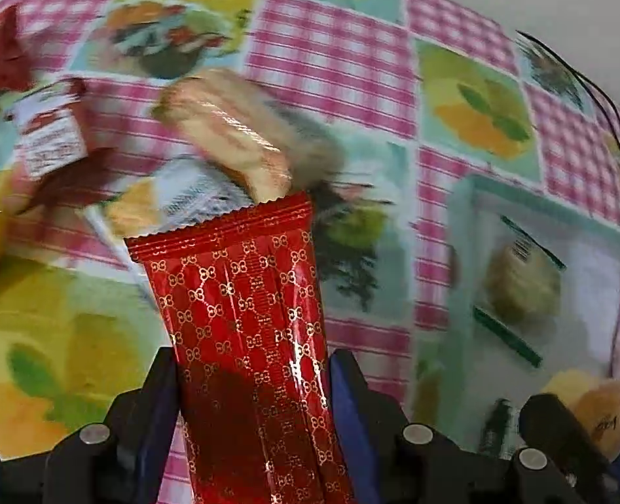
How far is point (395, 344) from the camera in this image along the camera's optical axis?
0.675 feet

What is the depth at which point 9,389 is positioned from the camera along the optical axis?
0.147m

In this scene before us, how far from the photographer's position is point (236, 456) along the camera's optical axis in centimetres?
10.1

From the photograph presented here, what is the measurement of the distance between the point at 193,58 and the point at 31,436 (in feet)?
0.802

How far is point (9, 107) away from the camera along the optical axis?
7.72 inches

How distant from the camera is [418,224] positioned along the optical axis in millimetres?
236

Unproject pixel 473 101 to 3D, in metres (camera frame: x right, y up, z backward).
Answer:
(0.133, 0.118, -0.285)

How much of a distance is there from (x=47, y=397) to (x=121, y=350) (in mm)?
45

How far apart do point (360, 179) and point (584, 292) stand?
19.5 centimetres

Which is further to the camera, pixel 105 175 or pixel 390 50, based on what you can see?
pixel 390 50

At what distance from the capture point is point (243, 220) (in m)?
0.118

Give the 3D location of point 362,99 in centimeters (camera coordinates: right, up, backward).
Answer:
(3.7, 10.1, -25.5)

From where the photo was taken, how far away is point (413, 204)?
0.240m

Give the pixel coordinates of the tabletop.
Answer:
(319,69)

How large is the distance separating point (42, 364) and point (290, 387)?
0.433 feet

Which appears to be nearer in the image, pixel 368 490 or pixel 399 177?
pixel 368 490

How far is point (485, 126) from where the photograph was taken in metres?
0.278

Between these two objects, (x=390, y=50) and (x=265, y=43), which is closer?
(x=265, y=43)
